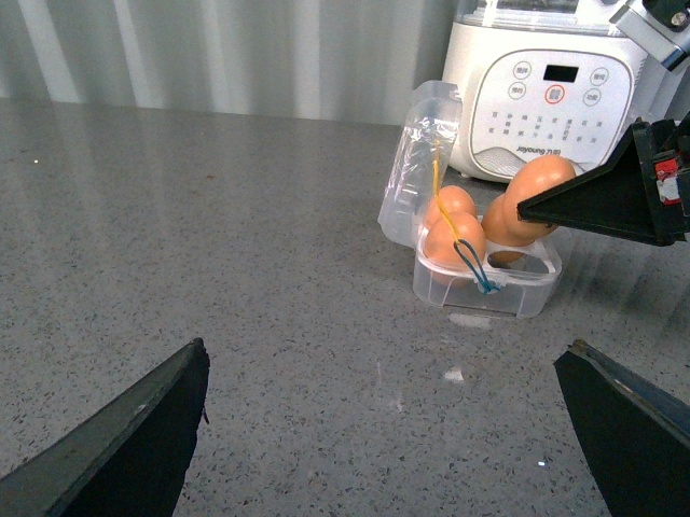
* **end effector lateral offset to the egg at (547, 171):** right: 12 cm
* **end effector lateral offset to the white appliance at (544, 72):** right: 20 cm
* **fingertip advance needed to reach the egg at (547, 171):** 20 cm
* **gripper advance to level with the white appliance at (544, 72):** 40 cm
